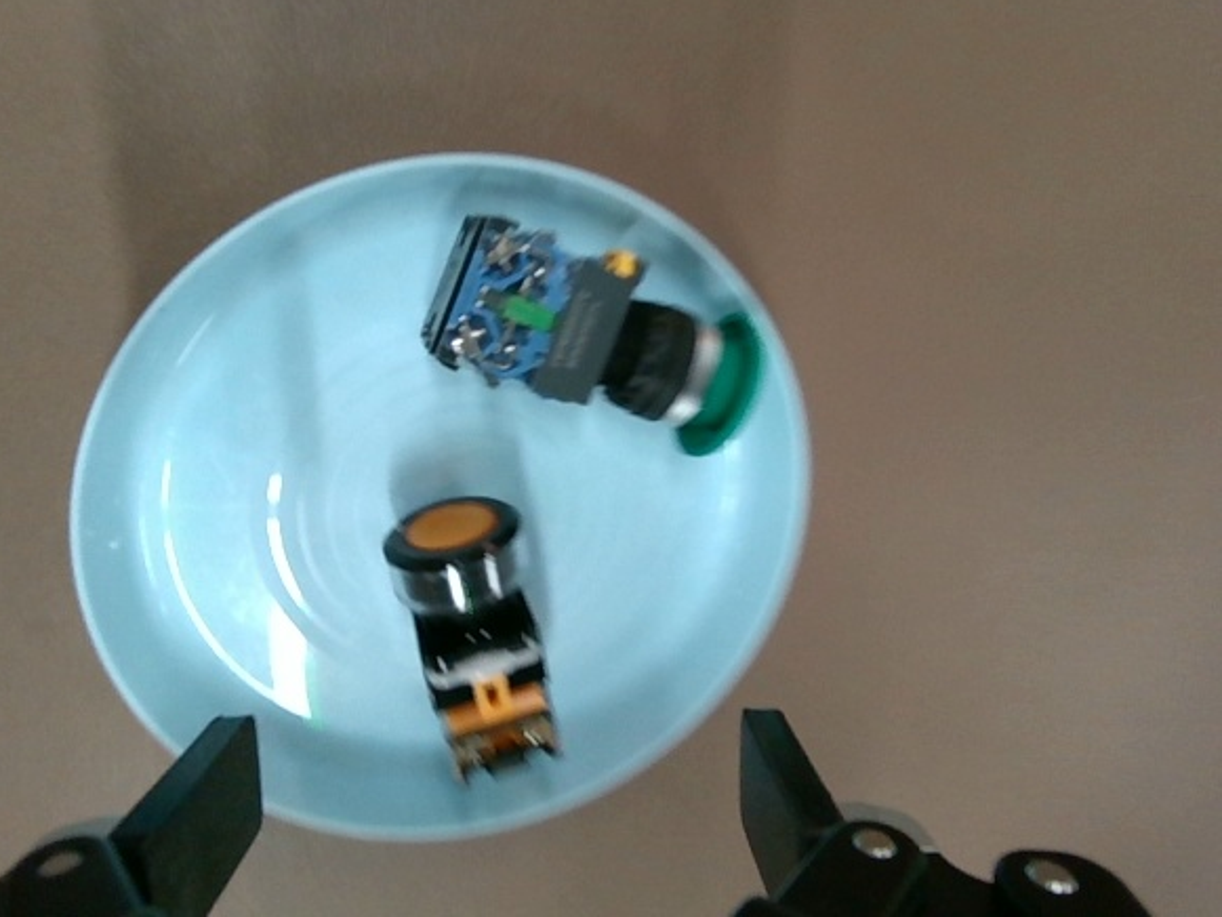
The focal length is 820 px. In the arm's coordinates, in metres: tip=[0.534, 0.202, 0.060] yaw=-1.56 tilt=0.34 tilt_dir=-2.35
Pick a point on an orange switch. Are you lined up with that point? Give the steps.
Orange switch: pixel (461, 636)
Spot straight below the gripper: (474, 624)
Offset right in the image ~ -0.003 m
Offset up in the image ~ -0.003 m
Image right, in the arm's axes = (cos(yaw), sin(yaw)) = (cos(-1.56), sin(-1.56)) = (0.011, -1.000)
Image up, in the arm's axes = (-sin(yaw), cos(yaw)) = (1.000, 0.011)
Move = offset right * image right + offset up * image up = -0.003 * (0.011, -1.000) + (-0.003) * (1.000, 0.011) = (-0.003, 0.003) m
New position = tip + move = (0.534, 0.202) + (-0.003, 0.003) = (0.531, 0.205) m
Length of the move = sqrt((-0.003)**2 + 0.003**2) = 0.004 m
Lined up (within 0.02 m)? 0.004 < 0.02, so yes
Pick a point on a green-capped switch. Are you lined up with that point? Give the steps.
Green-capped switch: pixel (592, 337)
Spot straight below the gripper: (474, 624)
Offset right in the image ~ 0.030 m
Offset up in the image ~ 0.071 m
Image right, in the arm's axes = (cos(yaw), sin(yaw)) = (cos(-1.56), sin(-1.56)) = (0.011, -1.000)
Image up, in the arm's axes = (-sin(yaw), cos(yaw)) = (1.000, 0.011)
Move = offset right * image right + offset up * image up = 0.030 * (0.011, -1.000) + 0.071 * (1.000, 0.011) = (0.071, -0.029) m
New position = tip + move = (0.534, 0.202) + (0.071, -0.029) = (0.605, 0.173) m
Length of the move = sqrt(0.071**2 + (-0.029)**2) = 0.077 m
Lined up (within 0.02 m)? 0.077 >= 0.02, so no
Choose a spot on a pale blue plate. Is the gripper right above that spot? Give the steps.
Pale blue plate: pixel (192, 478)
Spot straight below the gripper: (474, 624)
Offset right in the image ~ -0.065 m
Offset up in the image ~ 0.036 m
Image right, in the arm's axes = (cos(yaw), sin(yaw)) = (cos(-1.56), sin(-1.56)) = (0.011, -1.000)
Image up, in the arm's axes = (-sin(yaw), cos(yaw)) = (1.000, 0.011)
Move = offset right * image right + offset up * image up = -0.065 * (0.011, -1.000) + 0.036 * (1.000, 0.011) = (0.035, 0.065) m
New position = tip + move = (0.534, 0.202) + (0.035, 0.065) = (0.569, 0.267) m
Length of the move = sqrt(0.035**2 + 0.065**2) = 0.074 m
Lined up (within 0.02 m)? 0.074 >= 0.02, so no
